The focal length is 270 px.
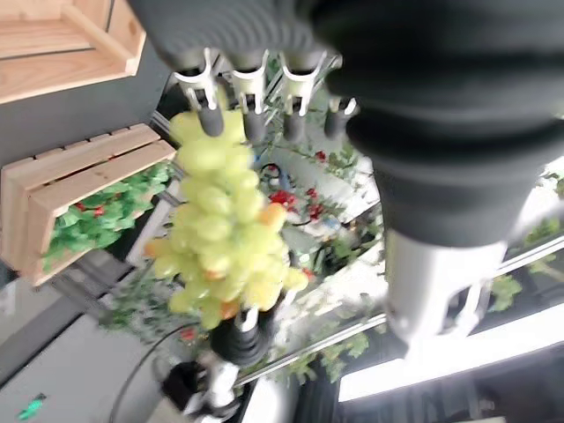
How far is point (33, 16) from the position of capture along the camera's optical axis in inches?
13.96

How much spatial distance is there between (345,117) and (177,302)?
0.218 m

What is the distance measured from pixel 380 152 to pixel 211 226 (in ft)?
0.503

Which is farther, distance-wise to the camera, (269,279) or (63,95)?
(63,95)

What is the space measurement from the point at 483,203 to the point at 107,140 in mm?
758

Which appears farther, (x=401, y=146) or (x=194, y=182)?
(x=194, y=182)

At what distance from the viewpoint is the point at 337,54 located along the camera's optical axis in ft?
0.220

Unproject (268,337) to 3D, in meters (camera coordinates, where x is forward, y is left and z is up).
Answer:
(0.322, 0.023, -0.129)

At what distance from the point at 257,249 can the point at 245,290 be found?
0.040 meters

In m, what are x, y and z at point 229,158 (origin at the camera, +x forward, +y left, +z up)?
(0.206, 0.044, 0.052)

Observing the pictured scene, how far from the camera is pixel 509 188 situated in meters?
0.064

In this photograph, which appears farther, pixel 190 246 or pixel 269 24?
pixel 190 246

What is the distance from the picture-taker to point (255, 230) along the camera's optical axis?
21.6 cm

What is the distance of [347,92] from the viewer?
6.7cm

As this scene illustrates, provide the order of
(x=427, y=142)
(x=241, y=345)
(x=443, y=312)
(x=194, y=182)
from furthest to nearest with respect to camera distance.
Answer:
1. (x=241, y=345)
2. (x=194, y=182)
3. (x=443, y=312)
4. (x=427, y=142)

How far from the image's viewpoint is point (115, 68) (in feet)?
1.301

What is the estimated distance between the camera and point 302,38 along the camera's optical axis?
0.074 metres

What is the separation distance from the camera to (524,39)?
0.047 m

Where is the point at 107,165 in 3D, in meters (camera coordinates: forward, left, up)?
(0.591, 0.387, 0.132)

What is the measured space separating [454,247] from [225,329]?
0.253 m

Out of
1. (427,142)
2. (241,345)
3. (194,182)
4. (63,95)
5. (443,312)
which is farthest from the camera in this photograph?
(63,95)

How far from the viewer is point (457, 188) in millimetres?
65

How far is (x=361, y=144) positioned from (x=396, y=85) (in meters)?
0.021
